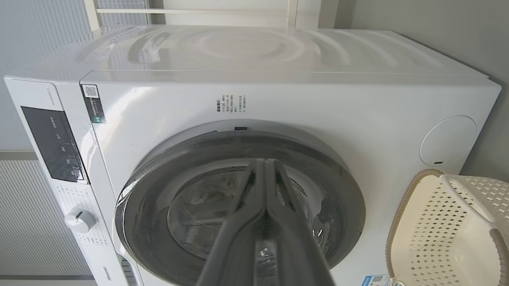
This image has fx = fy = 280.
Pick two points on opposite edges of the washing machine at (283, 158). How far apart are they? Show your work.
Real size ≈ 75.5 cm
Edge pixels: (41, 164), (467, 154)
Apparent size = sqrt((467 - 41)^2 + (164 - 154)^2) = 426 px
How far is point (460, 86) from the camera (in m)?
0.428
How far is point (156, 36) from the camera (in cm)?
61.0
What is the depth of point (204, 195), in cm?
51.3
